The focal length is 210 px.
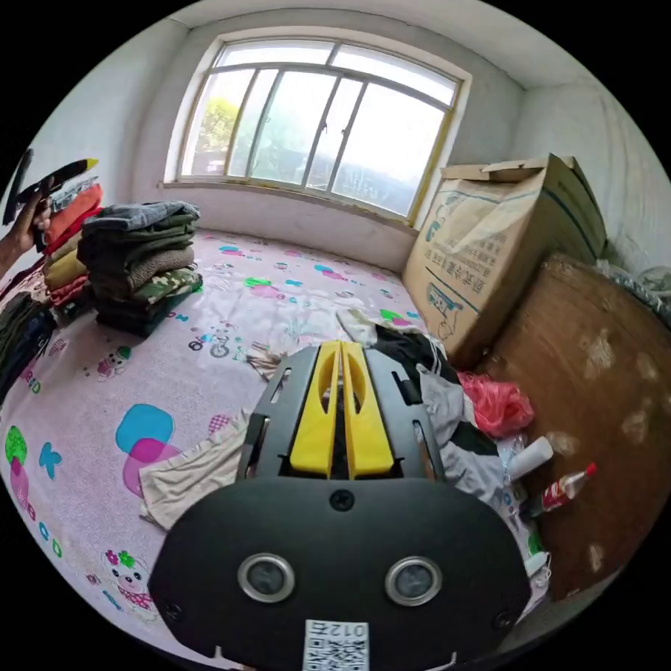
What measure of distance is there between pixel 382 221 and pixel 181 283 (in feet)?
5.726

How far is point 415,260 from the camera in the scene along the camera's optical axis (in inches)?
63.56

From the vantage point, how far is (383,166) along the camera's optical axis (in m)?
1.605

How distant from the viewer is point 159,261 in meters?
0.501

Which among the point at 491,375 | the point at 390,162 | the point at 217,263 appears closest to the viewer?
the point at 491,375

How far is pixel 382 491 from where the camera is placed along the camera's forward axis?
1.78 inches

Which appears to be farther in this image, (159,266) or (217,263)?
(217,263)

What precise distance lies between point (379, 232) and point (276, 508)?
207.3 centimetres

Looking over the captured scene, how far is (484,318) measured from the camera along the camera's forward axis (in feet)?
2.543

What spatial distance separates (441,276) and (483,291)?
1.278 feet

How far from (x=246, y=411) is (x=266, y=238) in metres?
1.835

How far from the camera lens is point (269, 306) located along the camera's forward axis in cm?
89.8

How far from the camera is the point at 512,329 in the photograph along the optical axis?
70.6cm

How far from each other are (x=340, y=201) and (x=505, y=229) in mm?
1594

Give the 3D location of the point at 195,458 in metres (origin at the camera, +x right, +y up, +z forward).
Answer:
(-0.273, -0.237, 0.305)

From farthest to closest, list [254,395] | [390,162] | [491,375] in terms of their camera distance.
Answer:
[390,162]
[491,375]
[254,395]

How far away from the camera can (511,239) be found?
24.33 inches

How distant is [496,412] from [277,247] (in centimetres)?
184.7

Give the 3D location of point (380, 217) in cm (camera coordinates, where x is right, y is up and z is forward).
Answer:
(41.6, 109.7, 171.5)

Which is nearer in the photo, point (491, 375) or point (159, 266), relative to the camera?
point (159, 266)

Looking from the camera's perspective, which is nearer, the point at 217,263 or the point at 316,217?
the point at 217,263

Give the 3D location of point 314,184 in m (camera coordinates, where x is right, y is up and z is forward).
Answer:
(-0.218, 1.510, 1.754)

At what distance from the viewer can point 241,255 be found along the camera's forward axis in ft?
4.275
